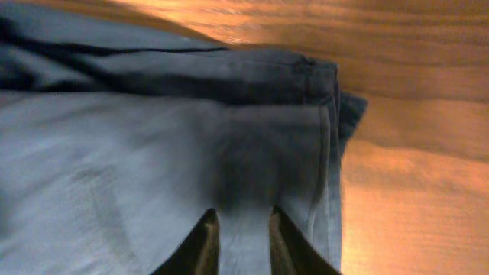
Prompt: How far does the fabric @ (165, 127) sit from the gripper fingertips?
Response: 7.1 cm

